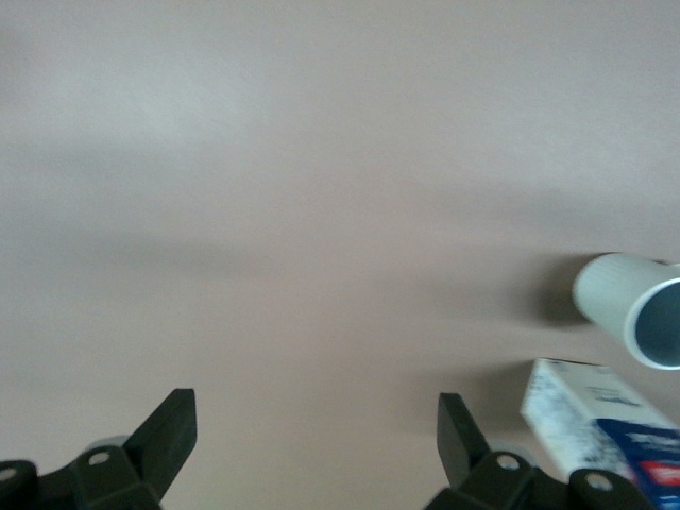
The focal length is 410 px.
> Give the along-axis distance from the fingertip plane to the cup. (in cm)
Roughly 18.8 centimeters
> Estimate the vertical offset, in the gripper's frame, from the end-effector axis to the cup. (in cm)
Up by 1.8 centimeters
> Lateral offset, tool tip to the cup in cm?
Right by 25.3 centimeters
